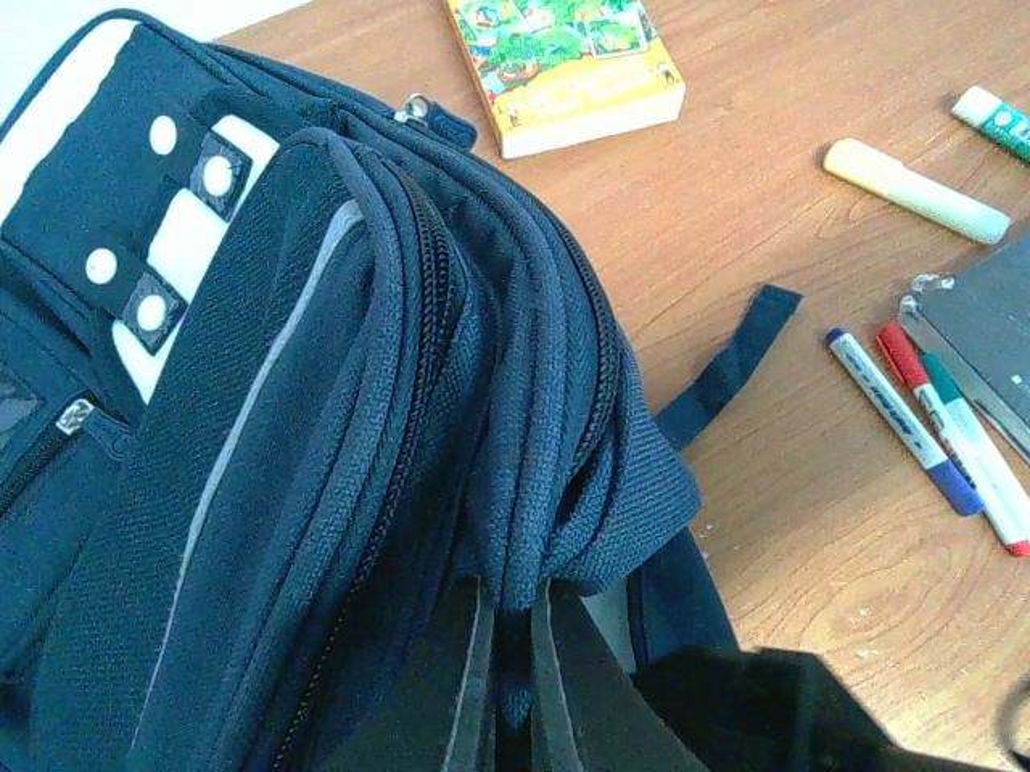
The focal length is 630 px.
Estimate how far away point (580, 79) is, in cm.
42.7
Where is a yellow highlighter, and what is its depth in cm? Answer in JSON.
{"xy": [914, 190], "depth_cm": 40.3}
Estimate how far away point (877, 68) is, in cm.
46.6
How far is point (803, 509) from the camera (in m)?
0.34
